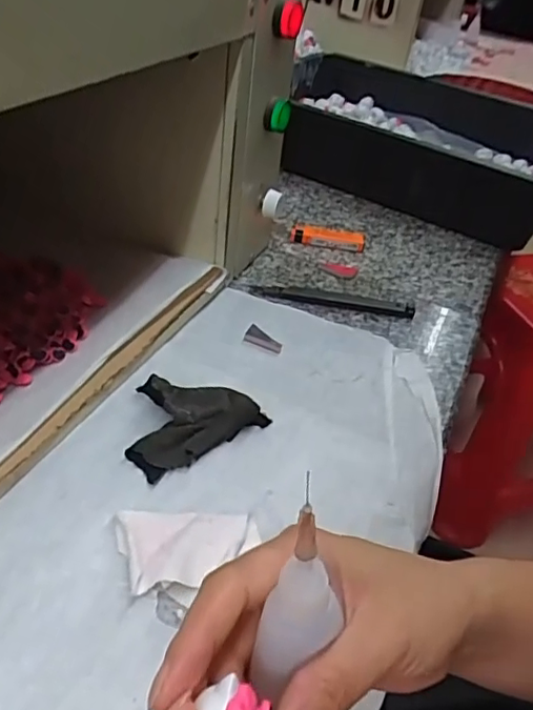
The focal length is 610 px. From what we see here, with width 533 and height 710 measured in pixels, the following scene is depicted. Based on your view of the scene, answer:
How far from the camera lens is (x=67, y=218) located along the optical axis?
0.523m

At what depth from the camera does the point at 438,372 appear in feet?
1.698

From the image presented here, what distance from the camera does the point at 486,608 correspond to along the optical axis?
23.6 cm

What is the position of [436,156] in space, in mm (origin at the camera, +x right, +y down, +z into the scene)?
(202, -236, 720)

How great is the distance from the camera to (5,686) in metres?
0.277

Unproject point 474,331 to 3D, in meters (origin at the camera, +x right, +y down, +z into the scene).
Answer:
(0.198, -0.022, 0.580)

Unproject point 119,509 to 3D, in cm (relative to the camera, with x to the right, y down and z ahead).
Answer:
(-8.6, 9.0, 35.7)

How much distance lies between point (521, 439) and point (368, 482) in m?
1.025

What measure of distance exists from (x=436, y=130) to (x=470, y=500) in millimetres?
769

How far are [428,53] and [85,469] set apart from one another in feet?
6.486

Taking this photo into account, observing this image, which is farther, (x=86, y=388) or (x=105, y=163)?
(x=105, y=163)

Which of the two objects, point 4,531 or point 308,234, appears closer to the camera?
point 4,531

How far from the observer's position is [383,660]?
19.4 cm

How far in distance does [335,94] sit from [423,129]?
0.166 m

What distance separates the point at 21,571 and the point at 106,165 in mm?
305

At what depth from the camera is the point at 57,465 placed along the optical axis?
1.228ft

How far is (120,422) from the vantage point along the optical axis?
1.359 feet

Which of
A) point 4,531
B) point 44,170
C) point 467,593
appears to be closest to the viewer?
point 467,593

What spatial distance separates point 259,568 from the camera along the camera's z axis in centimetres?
19.8

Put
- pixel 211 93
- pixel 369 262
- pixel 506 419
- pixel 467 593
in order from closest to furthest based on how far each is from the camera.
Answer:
pixel 467 593
pixel 211 93
pixel 369 262
pixel 506 419

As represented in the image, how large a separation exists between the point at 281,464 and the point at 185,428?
6.7 centimetres

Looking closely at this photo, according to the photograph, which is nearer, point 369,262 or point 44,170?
point 44,170

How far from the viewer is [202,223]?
0.527 m
